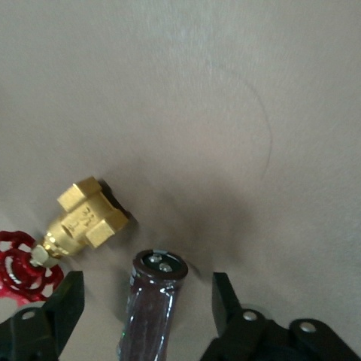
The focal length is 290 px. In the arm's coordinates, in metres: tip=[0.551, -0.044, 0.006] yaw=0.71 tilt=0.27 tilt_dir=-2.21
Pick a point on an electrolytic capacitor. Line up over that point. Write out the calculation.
Electrolytic capacitor: pixel (152, 297)
Where the gripper would land: (147, 293)
Error right in the picture ≈ 0.009 m
Error up in the picture ≈ 0.009 m
Picture right, in the arm's axes = (cos(yaw), sin(yaw)) = (cos(0.71), sin(0.71)) = (0.758, 0.652)
Picture up, in the arm's axes = (-sin(yaw), cos(yaw)) = (-0.652, 0.758)
Move = error right × picture right + error up × picture up = 0.009 × (0.758, 0.652) + 0.009 × (-0.652, 0.758) = (0.001, 0.013) m
Goal = tip + move = (0.551, -0.044) + (0.001, 0.013) = (0.552, -0.031) m
Length of the move = √(0.001² + 0.013²) = 0.013 m
Lined up to begin with (within 0.02 m)? 0.013 < 0.02, so yes
